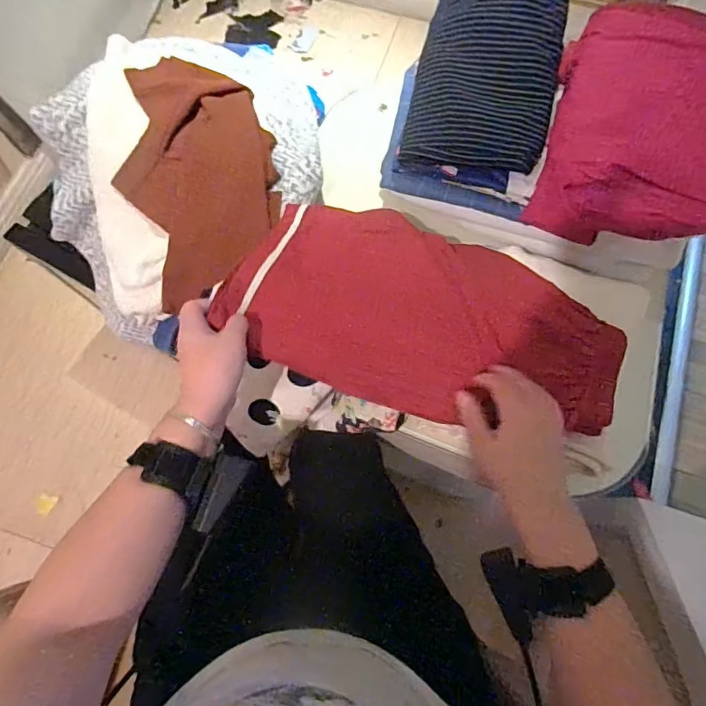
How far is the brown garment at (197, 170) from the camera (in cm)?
63.6
